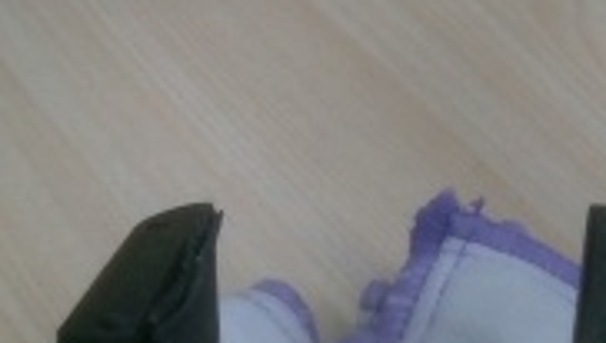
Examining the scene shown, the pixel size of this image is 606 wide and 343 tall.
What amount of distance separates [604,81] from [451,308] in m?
0.102

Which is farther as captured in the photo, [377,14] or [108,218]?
[377,14]

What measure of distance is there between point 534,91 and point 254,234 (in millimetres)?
90

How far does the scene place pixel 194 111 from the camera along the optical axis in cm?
19.6

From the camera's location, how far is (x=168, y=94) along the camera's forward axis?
199mm

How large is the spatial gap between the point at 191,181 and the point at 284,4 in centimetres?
6.5

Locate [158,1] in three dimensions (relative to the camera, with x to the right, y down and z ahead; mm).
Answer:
(-42, -49, 215)

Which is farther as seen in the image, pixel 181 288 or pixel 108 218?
pixel 108 218

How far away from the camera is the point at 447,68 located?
0.678ft

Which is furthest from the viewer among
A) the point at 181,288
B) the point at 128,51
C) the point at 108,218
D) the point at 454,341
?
the point at 128,51

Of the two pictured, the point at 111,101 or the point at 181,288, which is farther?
the point at 111,101

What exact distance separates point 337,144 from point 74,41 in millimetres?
80

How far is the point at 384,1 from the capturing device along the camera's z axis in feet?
0.717

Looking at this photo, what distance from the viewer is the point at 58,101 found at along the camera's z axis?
0.197 metres

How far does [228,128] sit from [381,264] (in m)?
0.055

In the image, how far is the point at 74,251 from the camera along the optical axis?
17.5 cm

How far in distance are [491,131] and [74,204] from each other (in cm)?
11.0

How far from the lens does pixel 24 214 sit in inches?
7.06

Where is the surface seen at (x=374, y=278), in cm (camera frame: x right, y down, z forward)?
(1.7, 2.6, 17.3)

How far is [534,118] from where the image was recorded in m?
0.199

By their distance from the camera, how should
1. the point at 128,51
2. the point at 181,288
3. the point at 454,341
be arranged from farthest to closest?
the point at 128,51, the point at 454,341, the point at 181,288

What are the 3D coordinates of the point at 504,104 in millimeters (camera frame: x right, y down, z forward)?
(56, -18, 201)

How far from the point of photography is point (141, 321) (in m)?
0.070
